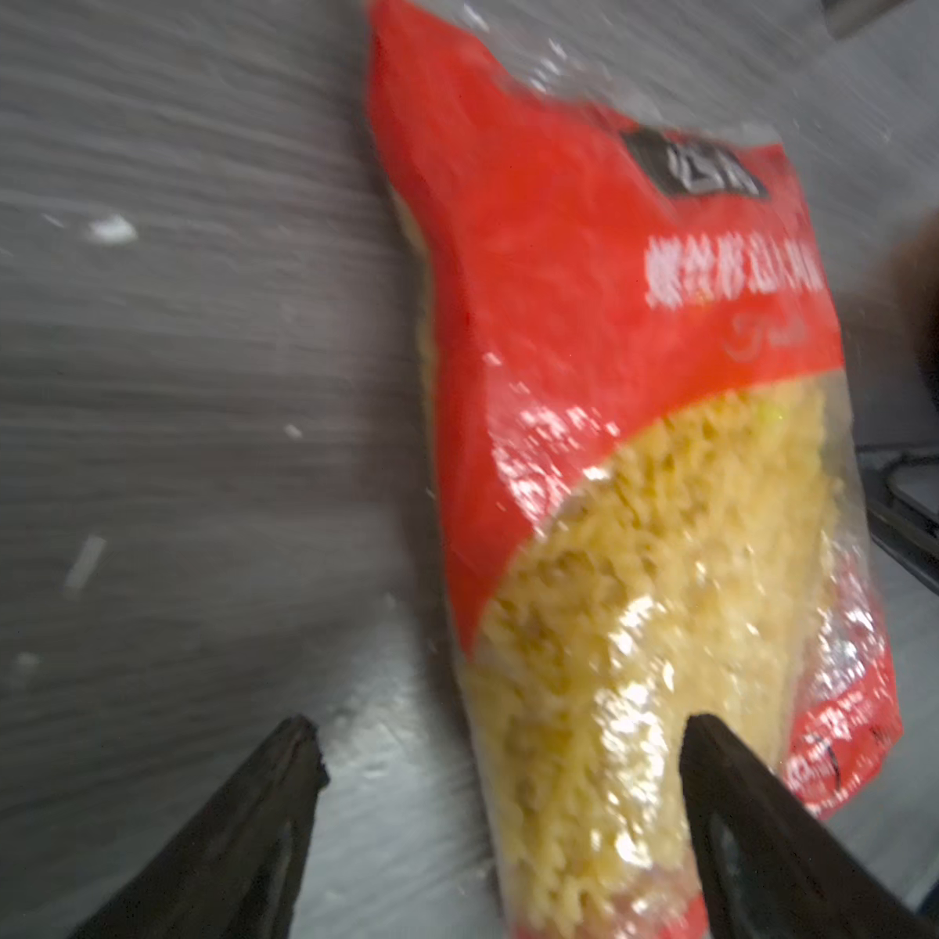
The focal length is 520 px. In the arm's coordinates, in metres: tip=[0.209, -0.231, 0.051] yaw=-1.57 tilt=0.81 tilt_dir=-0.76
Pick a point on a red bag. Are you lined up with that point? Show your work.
Red bag: pixel (641, 415)
Where the gripper would land, going straight down: (401, 689)
Gap right in the image ≈ 0.037 m
Gap up in the image ≈ 0.060 m
Image right, in the arm's axes = (cos(yaw), sin(yaw)) = (cos(-1.57), sin(-1.57)) = (0.001, -1.000)
Image up, in the arm's axes = (-sin(yaw), cos(yaw)) = (1.000, 0.001)
Move = gap right × image right + gap up × image up = 0.037 × (0.001, -1.000) + 0.060 × (1.000, 0.001) = (0.060, -0.037) m
New position = tip + move = (0.209, -0.231) + (0.060, -0.037) = (0.269, -0.268) m
Length of the move = √(0.060² + (-0.037)²) = 0.070 m
Lined up (within 0.02 m)? 0.070 ≥ 0.02, so no
